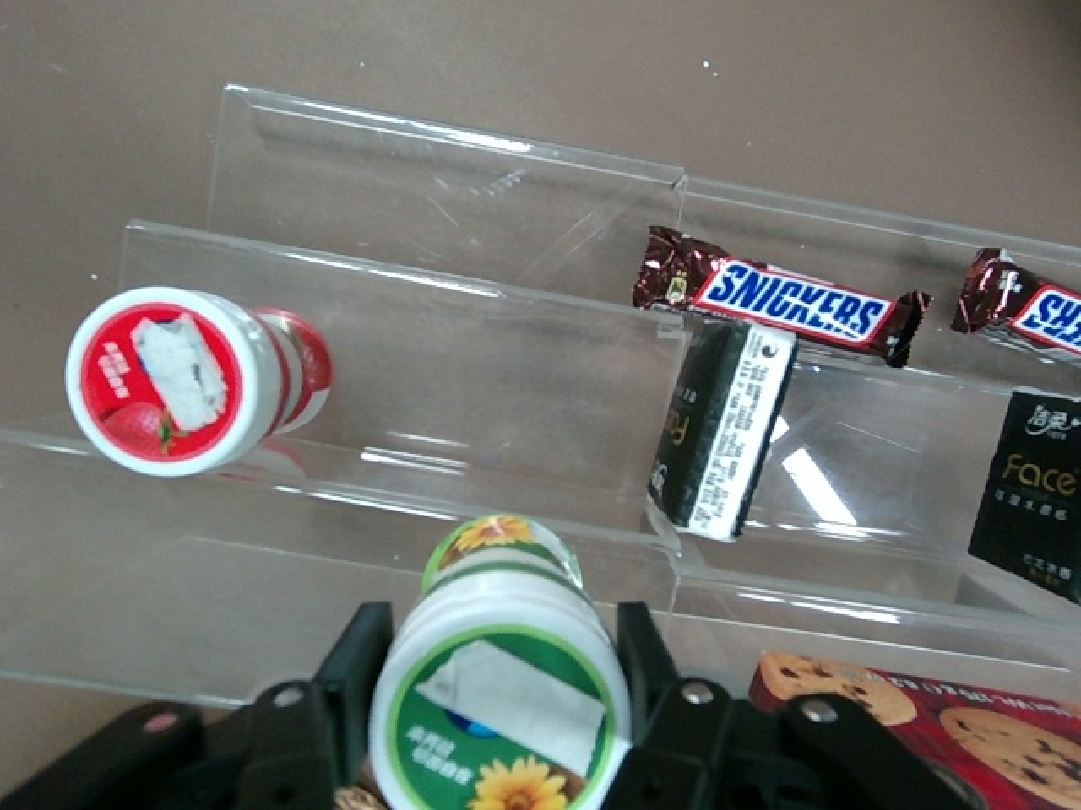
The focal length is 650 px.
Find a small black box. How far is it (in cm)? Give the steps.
Location: (725, 431)
Edge pixels: (686, 533), (750, 323)
Apparent span = sqrt((750 - 686)^2 + (533 - 323)^2) = 220 px
Actual span ≈ 7.5 cm
Distance from the camera = focal length * actual span / apparent span = 650 * 7.5 / 220 = 22.2 cm
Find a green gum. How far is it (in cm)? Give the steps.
Location: (494, 684)
Edge pixels: (385, 661), (619, 661)
Apparent span = 619 - 385 = 234 px
Actual span ≈ 4.5 cm
Distance from the camera = focal length * actual span / apparent span = 650 * 4.5 / 234 = 12.5 cm
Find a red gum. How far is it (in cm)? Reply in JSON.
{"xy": [174, 382], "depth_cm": 18.3}
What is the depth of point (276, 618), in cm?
27.7
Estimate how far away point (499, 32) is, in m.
0.344
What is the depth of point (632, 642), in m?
0.127
